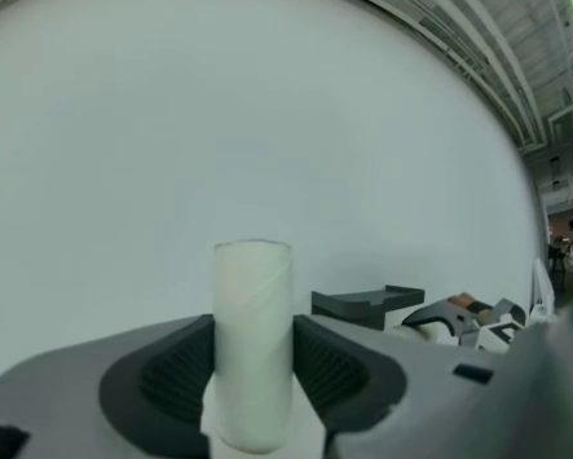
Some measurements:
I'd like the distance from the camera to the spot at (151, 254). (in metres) 0.232 metres
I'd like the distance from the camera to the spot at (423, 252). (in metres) 0.430 metres
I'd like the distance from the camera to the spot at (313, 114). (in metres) 0.356 metres
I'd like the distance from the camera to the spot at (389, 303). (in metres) 0.253 metres
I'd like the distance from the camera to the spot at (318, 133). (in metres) 0.353 metres
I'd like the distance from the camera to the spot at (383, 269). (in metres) 0.374 metres
